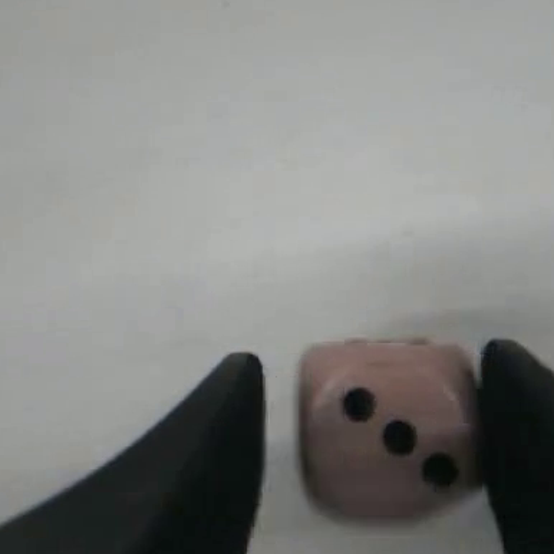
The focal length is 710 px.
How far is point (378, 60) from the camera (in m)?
0.203
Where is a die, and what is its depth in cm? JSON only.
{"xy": [388, 406], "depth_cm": 10.8}
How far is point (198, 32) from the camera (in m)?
0.210
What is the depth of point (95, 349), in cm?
21.0
